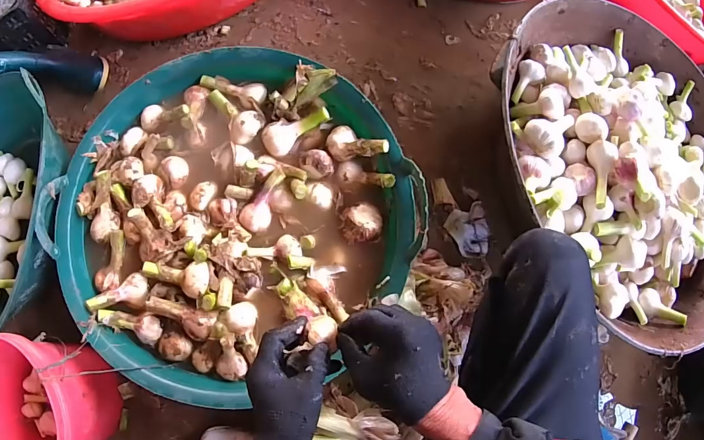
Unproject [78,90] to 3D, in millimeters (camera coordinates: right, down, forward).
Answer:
(-601, -317, 732)

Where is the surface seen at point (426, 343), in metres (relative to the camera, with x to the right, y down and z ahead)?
(0.064, 0.101, 0.325)

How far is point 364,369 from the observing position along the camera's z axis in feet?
1.071

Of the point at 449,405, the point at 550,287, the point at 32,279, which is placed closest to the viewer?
the point at 449,405

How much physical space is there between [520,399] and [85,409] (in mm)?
610

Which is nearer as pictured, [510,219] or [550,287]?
[550,287]

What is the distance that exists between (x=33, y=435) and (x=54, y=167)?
499 mm

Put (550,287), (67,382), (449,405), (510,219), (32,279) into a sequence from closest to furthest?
(449,405)
(550,287)
(67,382)
(32,279)
(510,219)

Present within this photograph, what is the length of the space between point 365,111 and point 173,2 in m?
0.438

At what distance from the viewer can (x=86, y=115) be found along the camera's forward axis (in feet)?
2.445

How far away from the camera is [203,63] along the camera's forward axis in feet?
1.970

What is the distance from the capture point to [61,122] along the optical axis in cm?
74.0

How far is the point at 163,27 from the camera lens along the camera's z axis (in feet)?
2.410

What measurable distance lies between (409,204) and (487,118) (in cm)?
38.2

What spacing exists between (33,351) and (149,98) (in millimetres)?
448

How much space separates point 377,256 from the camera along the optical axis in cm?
58.2

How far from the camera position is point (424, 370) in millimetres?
317

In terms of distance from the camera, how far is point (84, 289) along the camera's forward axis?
52.5 centimetres

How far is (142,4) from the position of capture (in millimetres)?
623

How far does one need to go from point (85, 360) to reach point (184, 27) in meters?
0.706

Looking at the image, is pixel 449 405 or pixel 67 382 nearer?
pixel 449 405

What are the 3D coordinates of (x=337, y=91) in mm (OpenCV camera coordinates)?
(-19, -197, 602)

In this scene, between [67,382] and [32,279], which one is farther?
[32,279]
